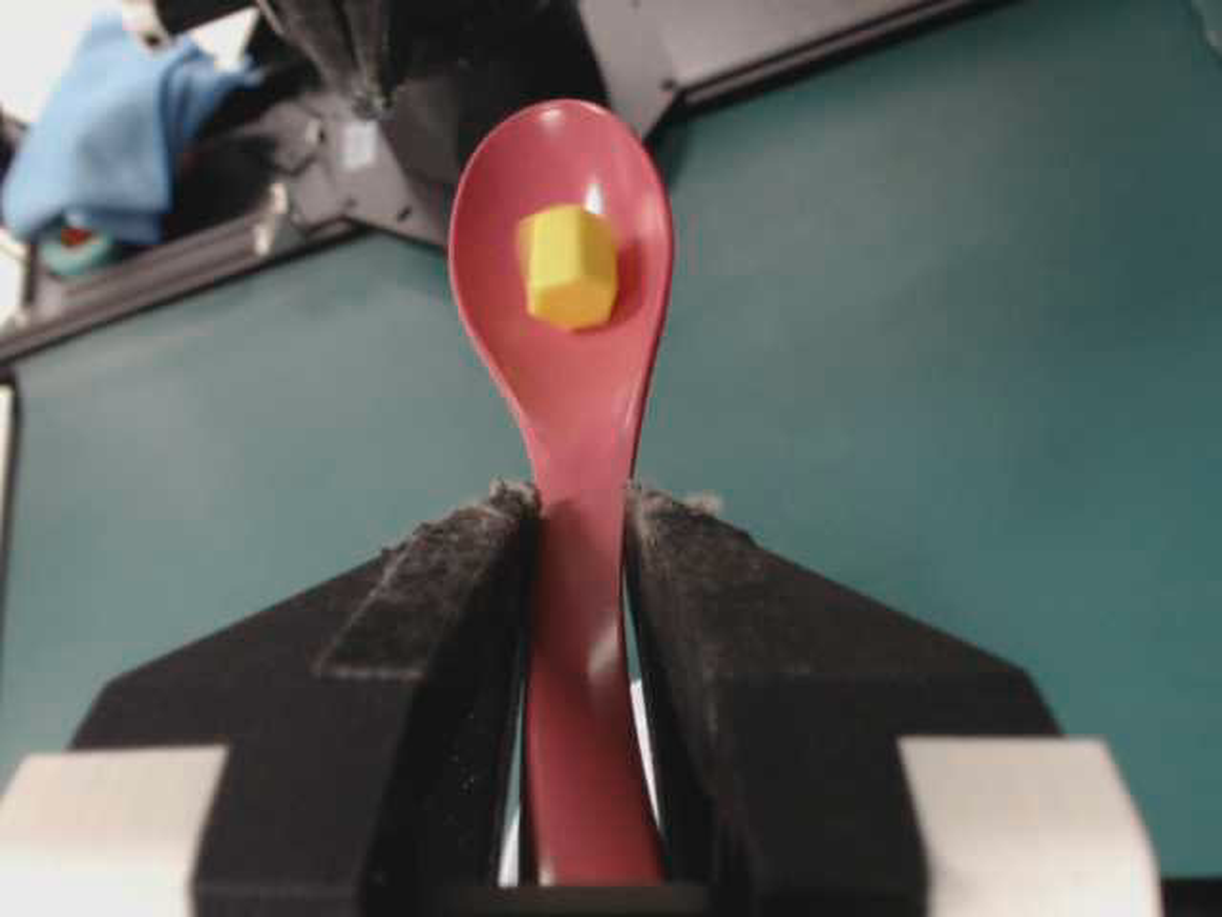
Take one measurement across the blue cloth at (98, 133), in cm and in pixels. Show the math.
Physical size ~ 7.6 cm
Endpoints: (48, 104), (172, 177)
Apparent size = sqrt((172 - 48)**2 + (177 - 104)**2) = 144 px
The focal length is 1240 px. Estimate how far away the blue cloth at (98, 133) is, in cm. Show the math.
Distance = focal length * physical size / apparent size = 1240 * 7.6 / 144 = 65.4 cm
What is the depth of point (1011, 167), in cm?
59.5
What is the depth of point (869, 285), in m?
0.58
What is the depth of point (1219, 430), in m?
0.49
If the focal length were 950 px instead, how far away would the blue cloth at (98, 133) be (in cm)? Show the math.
Distance = focal length * physical size / apparent size = 950 * 7.6 / 144 = 50.1 cm
